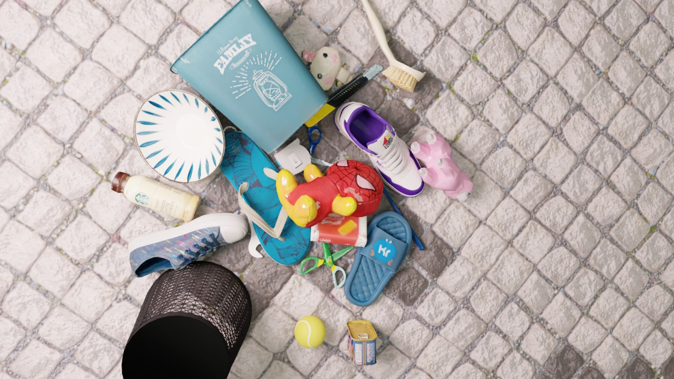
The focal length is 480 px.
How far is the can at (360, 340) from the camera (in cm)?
99.2
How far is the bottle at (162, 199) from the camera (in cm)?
93.1
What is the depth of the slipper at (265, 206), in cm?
95.2
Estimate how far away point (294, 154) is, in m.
0.953
